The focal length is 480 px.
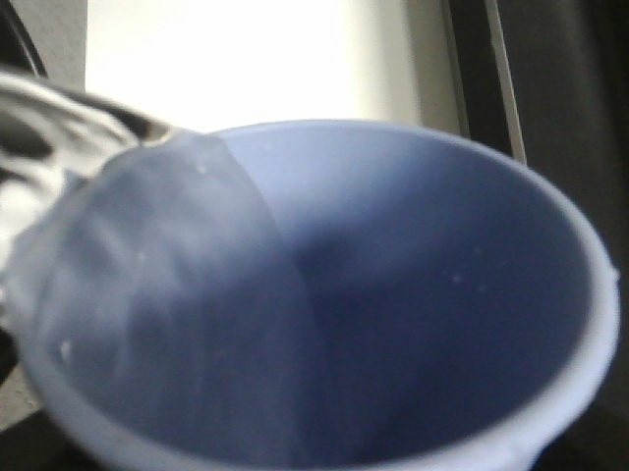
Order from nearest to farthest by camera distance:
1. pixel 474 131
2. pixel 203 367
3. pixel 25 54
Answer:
pixel 203 367
pixel 25 54
pixel 474 131

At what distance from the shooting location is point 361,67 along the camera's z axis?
372 mm

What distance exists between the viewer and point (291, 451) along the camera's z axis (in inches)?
4.85

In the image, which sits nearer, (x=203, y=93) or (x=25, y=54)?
(x=25, y=54)

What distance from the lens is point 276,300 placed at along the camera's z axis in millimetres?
129

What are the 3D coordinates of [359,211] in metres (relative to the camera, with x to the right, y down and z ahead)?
(0.011, -0.004, 0.127)

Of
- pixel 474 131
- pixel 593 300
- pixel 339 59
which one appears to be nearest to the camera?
pixel 593 300

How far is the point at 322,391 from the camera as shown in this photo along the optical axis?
0.441ft

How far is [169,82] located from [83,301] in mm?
357

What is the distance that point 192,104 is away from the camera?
401 millimetres

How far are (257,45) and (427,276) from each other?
329 millimetres

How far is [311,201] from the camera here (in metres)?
0.13

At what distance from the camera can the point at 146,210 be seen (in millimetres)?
109

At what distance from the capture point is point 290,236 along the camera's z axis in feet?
0.42

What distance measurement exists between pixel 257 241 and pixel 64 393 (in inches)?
2.61

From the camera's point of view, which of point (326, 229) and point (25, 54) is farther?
point (25, 54)

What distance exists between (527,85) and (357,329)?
0.23 metres

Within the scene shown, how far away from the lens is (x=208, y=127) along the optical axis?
0.39 meters

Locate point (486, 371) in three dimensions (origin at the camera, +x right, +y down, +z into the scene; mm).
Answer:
(36, 31, 103)

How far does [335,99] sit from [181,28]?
0.16 metres

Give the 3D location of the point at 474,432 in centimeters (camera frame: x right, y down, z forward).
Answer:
(3.1, 4.1, 9.6)

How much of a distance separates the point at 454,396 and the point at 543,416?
5.2cm

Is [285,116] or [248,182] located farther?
[285,116]
